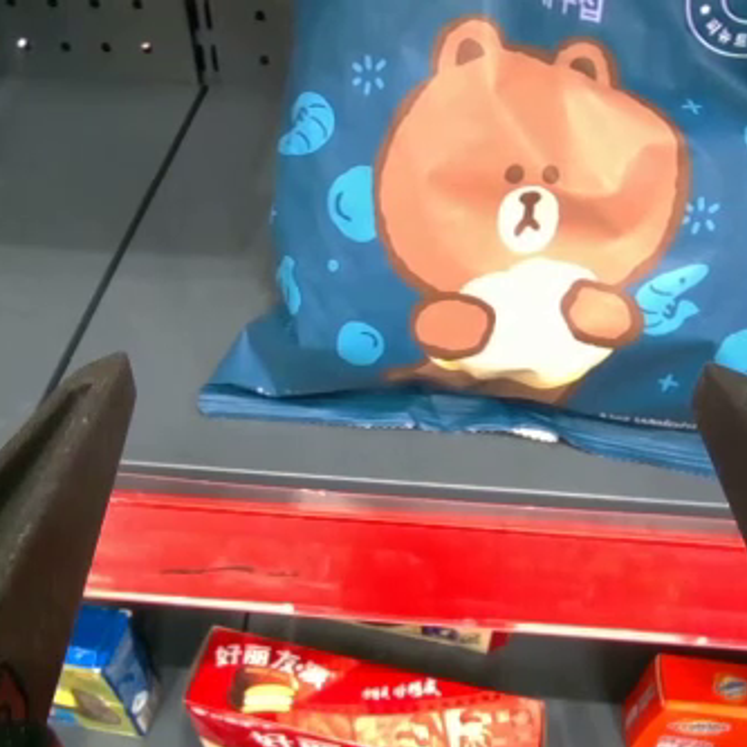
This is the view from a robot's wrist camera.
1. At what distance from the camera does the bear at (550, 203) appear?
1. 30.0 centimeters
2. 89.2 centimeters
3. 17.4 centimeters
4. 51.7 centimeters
3
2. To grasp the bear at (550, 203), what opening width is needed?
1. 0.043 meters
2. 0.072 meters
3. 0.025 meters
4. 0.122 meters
2
